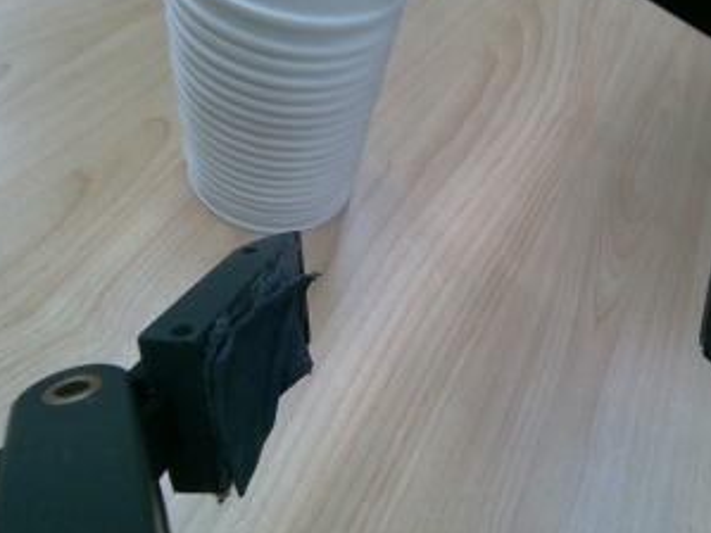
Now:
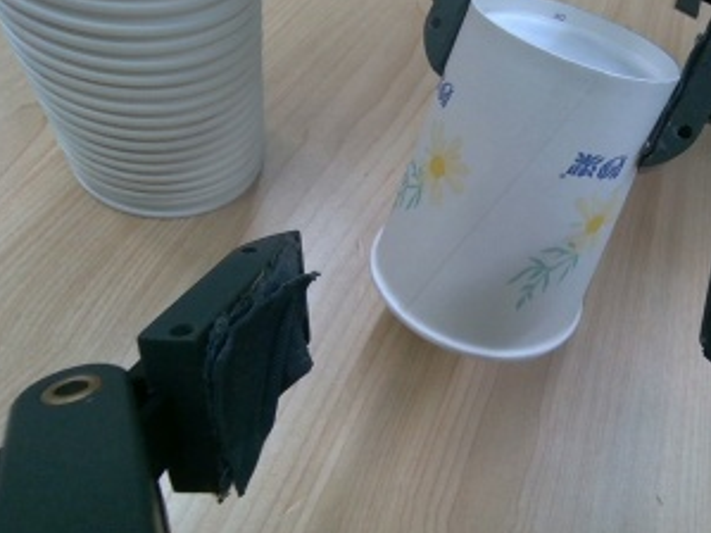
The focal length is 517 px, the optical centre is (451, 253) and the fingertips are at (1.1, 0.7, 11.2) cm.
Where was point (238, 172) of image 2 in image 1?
[332, 195]
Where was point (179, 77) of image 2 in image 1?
[300, 98]
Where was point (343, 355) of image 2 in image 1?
[421, 373]
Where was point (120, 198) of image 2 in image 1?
[229, 211]
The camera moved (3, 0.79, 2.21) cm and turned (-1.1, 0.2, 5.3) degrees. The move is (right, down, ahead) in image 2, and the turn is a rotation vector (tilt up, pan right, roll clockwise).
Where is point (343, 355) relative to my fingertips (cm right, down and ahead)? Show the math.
In image 1: (421, 373)
Lens distortion: small
Corrected for the turn = (421, 373) rotated by (1.1, -0.2, -5.3) degrees = (430, 365)
Parallax in x = 430 - 343 = 87 px
Pixels from centre = 430 - 451 = -21 px
Depth = (focal length * move right - pixels from centre * move ahead) / parallax = (517 * 3 - (-21) * 2.21) / 87 = (1551 - (-46.41)) / 87 = 1597.41 / 87 = 18.4 cm
Right of the camera = (x - centre x) * depth / focal length = (343 - 451) * 18.4 / 517 = -3.8 cm
Down from the camera = (y - centre y) * depth / focal length = (355 - 253) * 18.4 / 517 = 3.6 cm
Offset = (right, down, depth) - fingertips = (-3.8, 3.6, 18.4) - (1.1, 0.7, 11.2) = (-4.9, 2.9, 7.2) cm
If I closed now, would that point be between the fingertips? no
